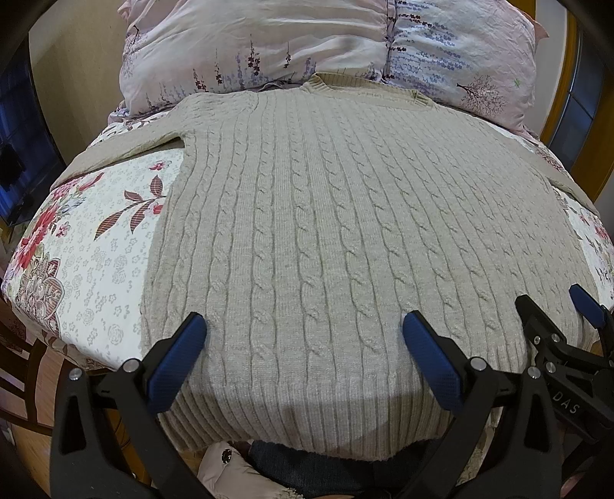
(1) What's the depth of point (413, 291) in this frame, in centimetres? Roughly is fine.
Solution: 11 cm
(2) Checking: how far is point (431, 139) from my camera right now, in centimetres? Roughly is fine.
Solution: 23 cm
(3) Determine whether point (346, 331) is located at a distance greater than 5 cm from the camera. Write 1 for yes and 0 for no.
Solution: 1
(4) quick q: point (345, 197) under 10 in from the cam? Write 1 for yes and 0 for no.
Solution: 1
